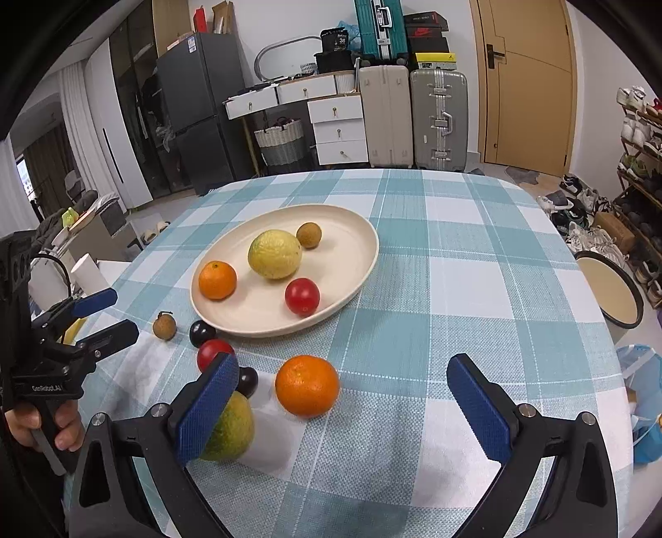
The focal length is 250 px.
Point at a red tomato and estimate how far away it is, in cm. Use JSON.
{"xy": [302, 292], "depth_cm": 22.2}
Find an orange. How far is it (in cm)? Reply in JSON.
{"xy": [306, 382], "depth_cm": 15.7}
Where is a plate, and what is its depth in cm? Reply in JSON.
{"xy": [343, 258], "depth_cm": 29.0}
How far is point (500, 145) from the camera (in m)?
1.75
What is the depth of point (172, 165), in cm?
206.9
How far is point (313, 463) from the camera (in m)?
0.14
